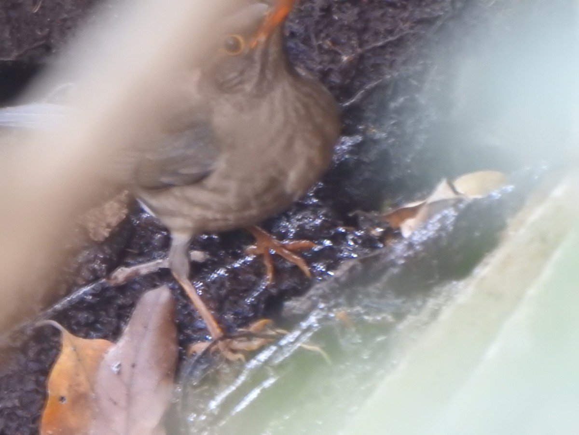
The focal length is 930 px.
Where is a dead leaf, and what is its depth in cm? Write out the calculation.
Location: (444, 199)
Edge pixels: (390, 225), (501, 173)
Span in pixels = sqrt((501 - 390)**2 + (225 - 173)**2) = 123 px
Real span ~ 5.3 cm
Depth = focal length * real span / span in pixels = 930 * 5.3 / 123 = 40.1 cm
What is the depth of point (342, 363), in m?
0.349
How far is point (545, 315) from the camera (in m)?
0.292
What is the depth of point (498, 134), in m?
0.394
